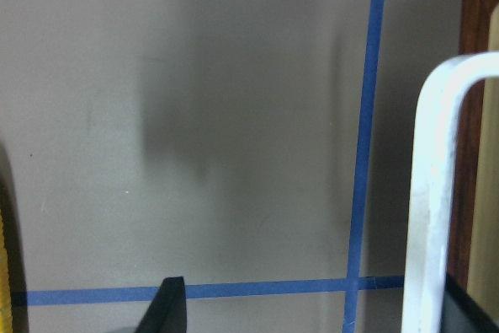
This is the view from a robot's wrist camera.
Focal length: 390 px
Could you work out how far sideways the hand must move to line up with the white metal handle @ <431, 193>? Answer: 4.0 centimetres to the right
